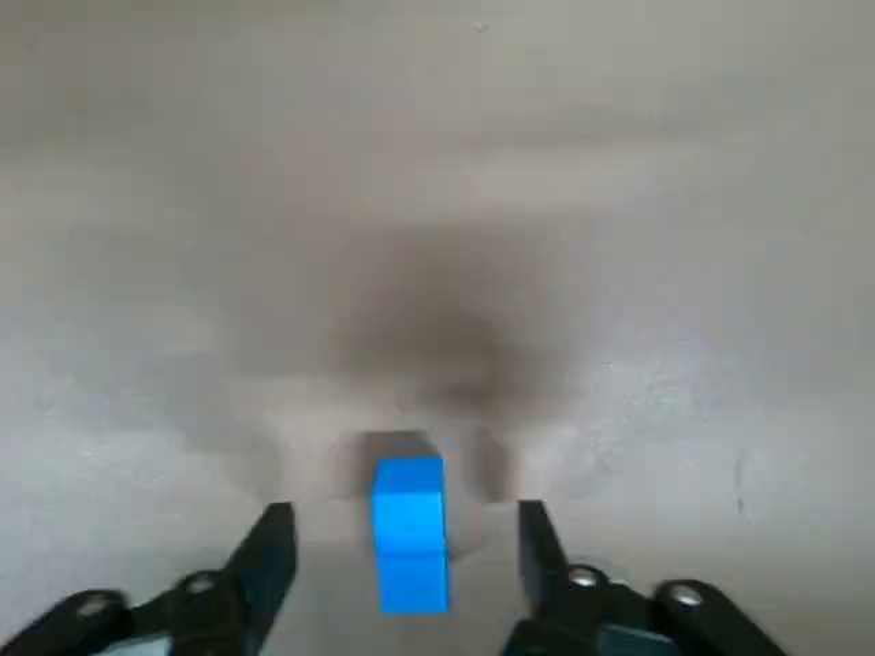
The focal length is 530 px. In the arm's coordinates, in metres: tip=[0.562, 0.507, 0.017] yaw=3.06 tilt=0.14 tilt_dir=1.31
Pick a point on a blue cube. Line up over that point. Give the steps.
Blue cube: at (412, 540)
Going straight down, the gripper lands at: (410, 515)
Gap right in the picture ~ 0.002 m
Gap up in the picture ~ 0.004 m
Picture right, in the arm's axes = (cos(yaw), sin(yaw)) = (cos(3.06), sin(3.06)) = (-0.997, 0.082)
Picture up, in the arm's axes = (-sin(yaw), cos(yaw)) = (-0.082, -0.997)
Move = gap right * picture right + gap up * picture up = 0.002 * (-0.997, 0.082) + 0.004 * (-0.082, -0.997) = (-0.002, -0.004) m
New position = tip + move = (0.562, 0.507) + (-0.002, -0.004) = (0.560, 0.503) m
Length of the move = sqrt((-0.002)**2 + (-0.004)**2) = 0.004 m
Lined up to begin with (within 0.02 m)? 0.004 < 0.02, so yes
